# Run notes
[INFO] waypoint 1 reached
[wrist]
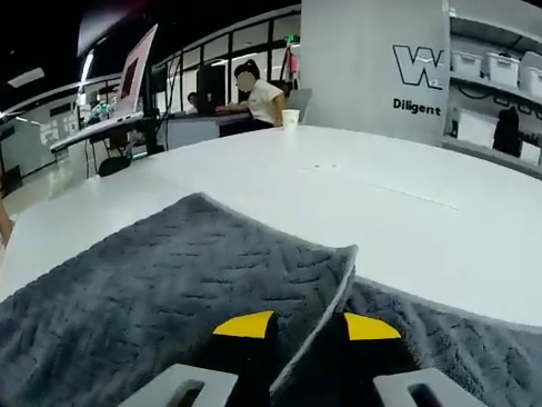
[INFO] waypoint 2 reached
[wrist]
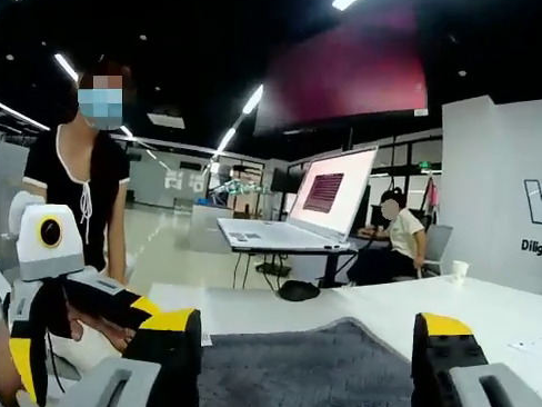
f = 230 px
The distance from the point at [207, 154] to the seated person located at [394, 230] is 4.5 m.
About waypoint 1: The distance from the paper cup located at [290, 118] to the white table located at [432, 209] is 0.7 m.
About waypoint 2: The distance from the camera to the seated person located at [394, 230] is 2.0 m.
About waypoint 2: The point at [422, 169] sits 3.2 m from the camera.
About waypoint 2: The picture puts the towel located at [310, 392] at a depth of 0.2 m.
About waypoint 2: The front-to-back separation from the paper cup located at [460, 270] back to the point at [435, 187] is 1.6 m.
